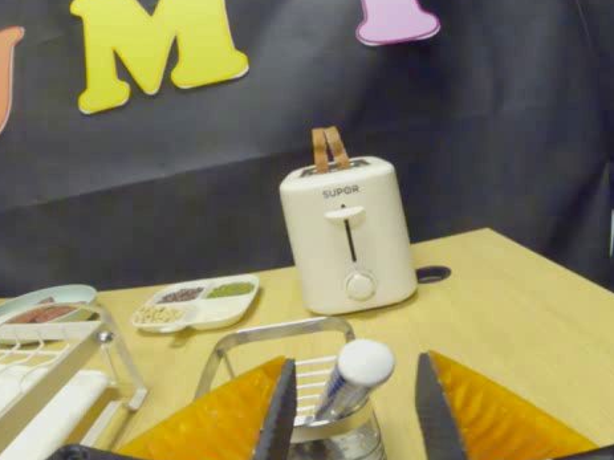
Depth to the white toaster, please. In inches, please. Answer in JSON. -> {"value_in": 15.4}
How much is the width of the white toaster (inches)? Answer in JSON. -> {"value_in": 4.4}
